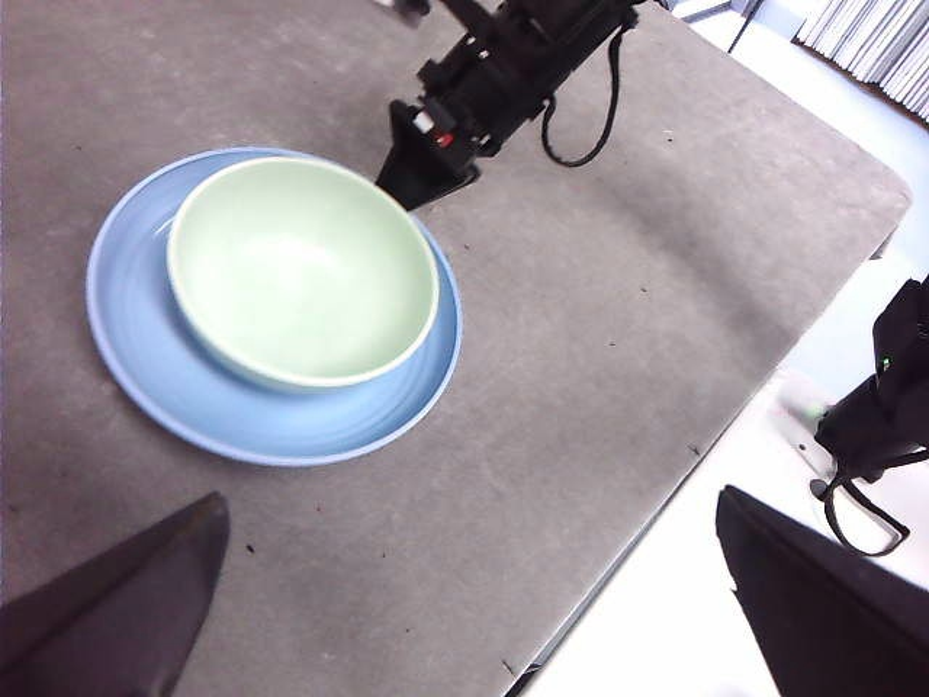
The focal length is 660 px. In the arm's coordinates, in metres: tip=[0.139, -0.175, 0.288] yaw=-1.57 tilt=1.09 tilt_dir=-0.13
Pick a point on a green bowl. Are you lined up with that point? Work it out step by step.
Green bowl: pixel (305, 276)
Going straight down, the gripper lands: below the picture
Offset right in the picture ≈ -0.067 m
Offset up in the picture ≈ 0.266 m
Picture right, in the arm's axes = (cos(yaw), sin(yaw)) = (cos(-1.57), sin(-1.57)) = (0.001, -1.000)
Picture up, in the arm's axes = (-sin(yaw), cos(yaw)) = (1.000, 0.001)
Move = offset right × picture right + offset up × picture up = -0.067 × (0.001, -1.000) + 0.266 × (1.000, 0.001) = (0.266, 0.067) m
Goal = tip + move = (0.139, -0.175) + (0.266, 0.067) = (0.405, -0.108) m
Distance to move = √(0.266² + 0.067²) = 0.274 m
Lined up (within 0.02 m)? 0.274 ≥ 0.02, so no
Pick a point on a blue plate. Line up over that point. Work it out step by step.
Blue plate: pixel (240, 420)
Going straight down, the gripper lands: below the picture
Offset right in the picture ≈ -0.087 m
Offset up in the picture ≈ 0.165 m
Picture right, in the arm's axes = (cos(yaw), sin(yaw)) = (cos(-1.57), sin(-1.57)) = (0.001, -1.000)
Picture up, in the arm's axes = (-sin(yaw), cos(yaw)) = (1.000, 0.001)
Move = offset right × picture right + offset up × picture up = -0.087 × (0.001, -1.000) + 0.165 × (1.000, 0.001) = (0.165, 0.087) m
Goal = tip + move = (0.139, -0.175) + (0.165, 0.087) = (0.304, -0.088) m
Distance to move = √(0.165² + 0.087²) = 0.187 m
Lined up to begin with (within 0.02 m)? 0.187 ≥ 0.02, so no
